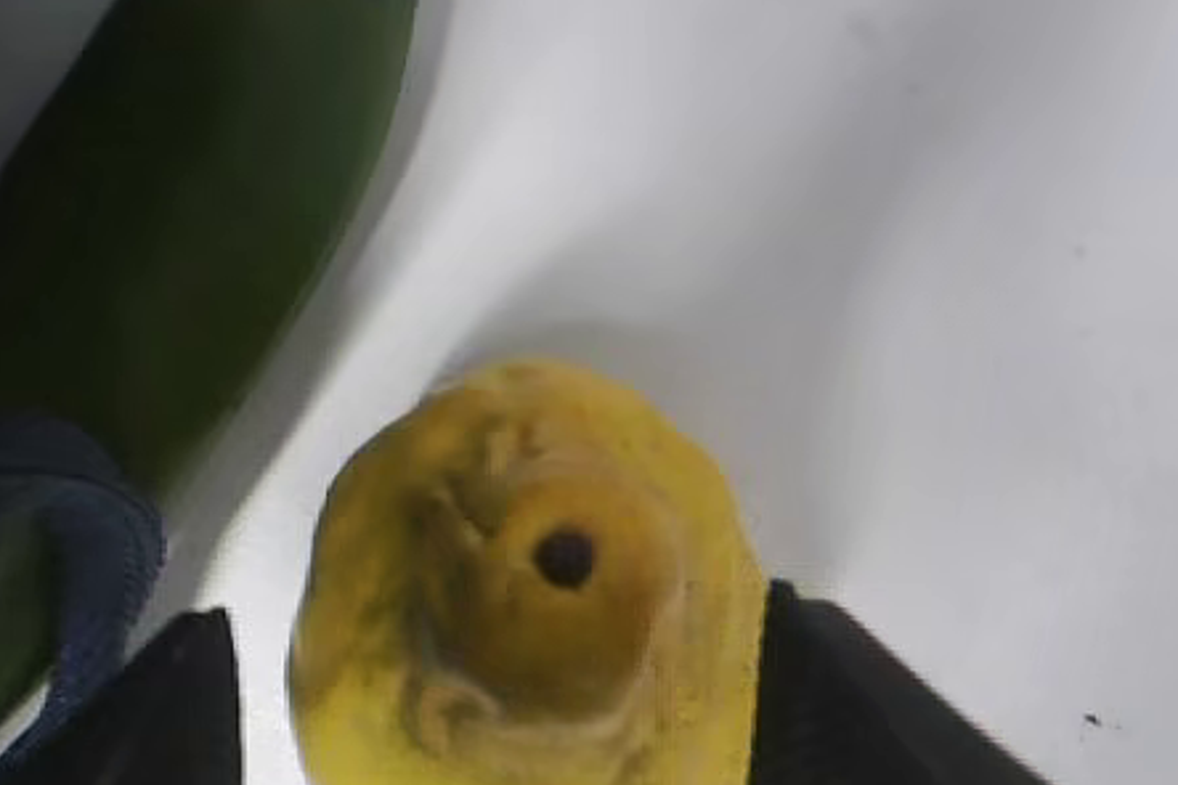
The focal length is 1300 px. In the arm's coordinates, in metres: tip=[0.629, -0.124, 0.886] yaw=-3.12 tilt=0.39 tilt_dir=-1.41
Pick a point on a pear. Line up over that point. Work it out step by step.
Pear: pixel (531, 674)
Going straight down, the gripper lands at: (507, 652)
Gap right in the picture ≈ 0.003 m
Gap up in the picture ≈ -0.003 m
Picture right, in the arm's axes = (cos(yaw), sin(yaw)) = (cos(-3.12), sin(-3.12)) = (-1.000, -0.022)
Picture up, in the arm's axes = (-sin(yaw), cos(yaw)) = (0.022, -1.000)
Move = gap right × picture right + gap up × picture up = 0.003 × (-1.000, -0.022) + (-0.003) × (0.022, -1.000) = (-0.003, 0.003) m
New position = tip + move = (0.629, -0.124) + (-0.003, 0.003) = (0.626, -0.121) m
Distance to move = √((-0.003)² + 0.003²) = 0.004 m
Already lined up (within 0.02 m)? 0.004 < 0.02, so yes
